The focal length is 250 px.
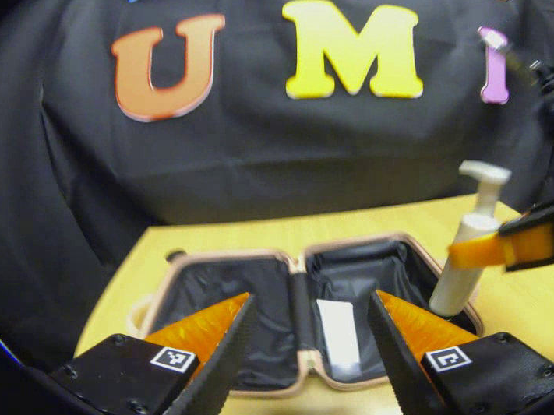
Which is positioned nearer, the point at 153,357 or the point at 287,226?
the point at 153,357

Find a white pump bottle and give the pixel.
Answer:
(456, 288)

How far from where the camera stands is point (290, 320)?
1.077 ft

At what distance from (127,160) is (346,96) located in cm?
60.3

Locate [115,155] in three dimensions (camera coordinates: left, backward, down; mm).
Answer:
(460, -580, -154)

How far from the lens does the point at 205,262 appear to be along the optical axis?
47.9cm

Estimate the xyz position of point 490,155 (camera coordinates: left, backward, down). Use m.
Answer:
(-0.675, -0.564, -0.185)

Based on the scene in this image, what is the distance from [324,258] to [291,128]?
34.5 cm

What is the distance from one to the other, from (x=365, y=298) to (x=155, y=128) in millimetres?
639

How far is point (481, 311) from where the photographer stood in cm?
28.7

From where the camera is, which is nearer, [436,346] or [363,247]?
[436,346]

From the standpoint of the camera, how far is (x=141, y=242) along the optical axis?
2.025 ft

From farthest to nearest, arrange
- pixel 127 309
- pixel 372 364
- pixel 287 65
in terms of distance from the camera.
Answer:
pixel 287 65 → pixel 127 309 → pixel 372 364

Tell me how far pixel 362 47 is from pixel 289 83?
0.703 feet

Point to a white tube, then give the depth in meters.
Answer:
(339, 334), 0.315 meters

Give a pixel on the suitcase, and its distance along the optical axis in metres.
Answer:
[214,282], 0.432 metres

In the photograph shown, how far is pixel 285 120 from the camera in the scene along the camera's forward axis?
1.816ft

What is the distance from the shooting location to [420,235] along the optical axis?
1.708ft

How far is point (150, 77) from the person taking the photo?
19.66 inches

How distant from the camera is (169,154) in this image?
58.9 cm
